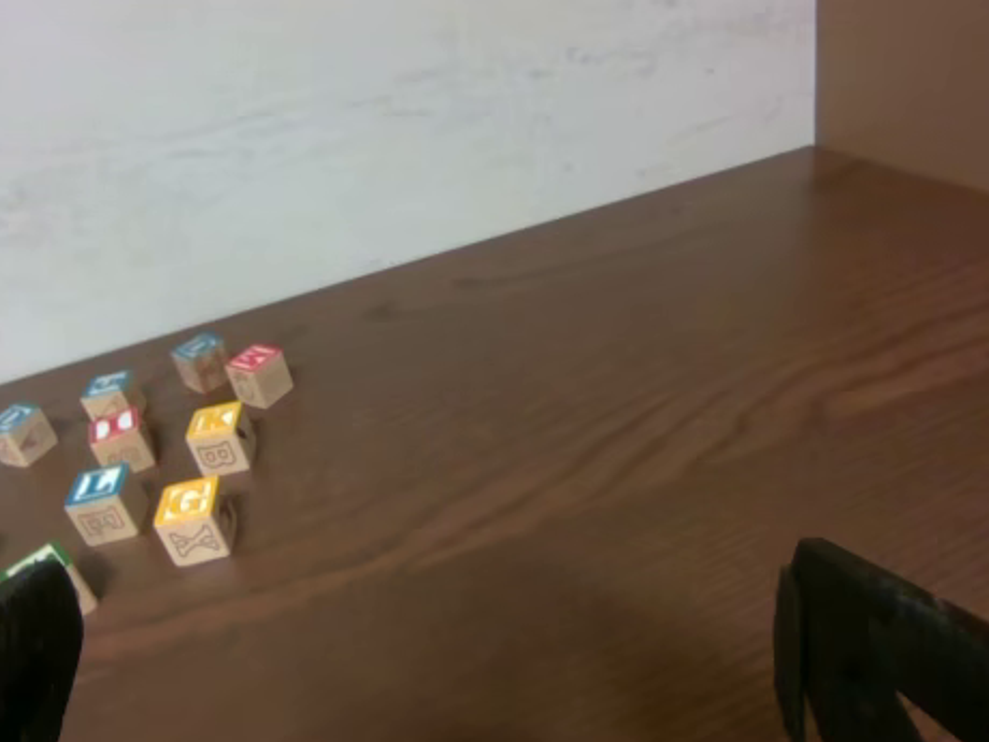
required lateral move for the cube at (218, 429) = left
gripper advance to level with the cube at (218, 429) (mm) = 279
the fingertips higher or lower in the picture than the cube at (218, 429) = lower
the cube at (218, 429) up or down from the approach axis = down
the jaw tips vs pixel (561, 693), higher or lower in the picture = higher
